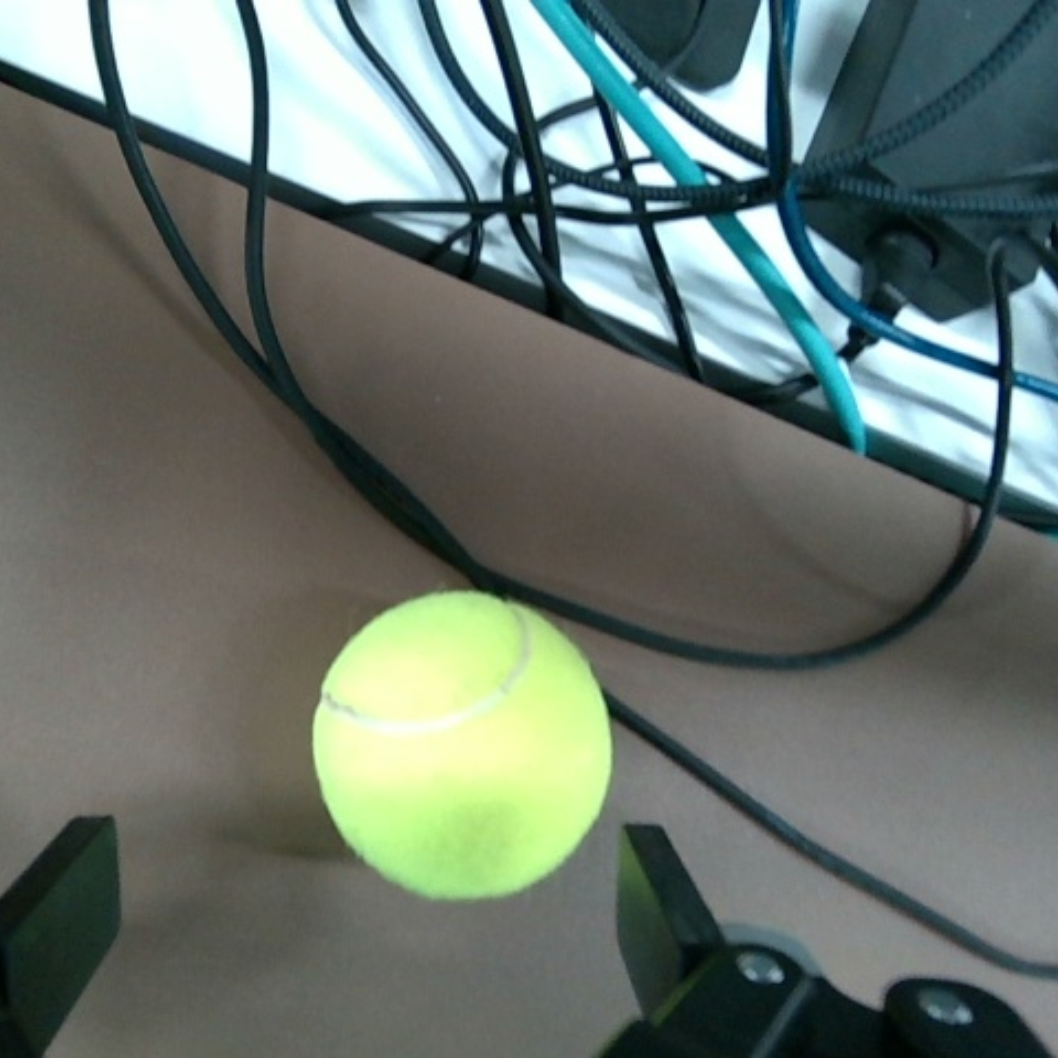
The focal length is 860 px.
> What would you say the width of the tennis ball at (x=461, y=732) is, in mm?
60 millimeters wide.
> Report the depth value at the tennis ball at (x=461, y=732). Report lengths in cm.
About 15.9 centimeters.
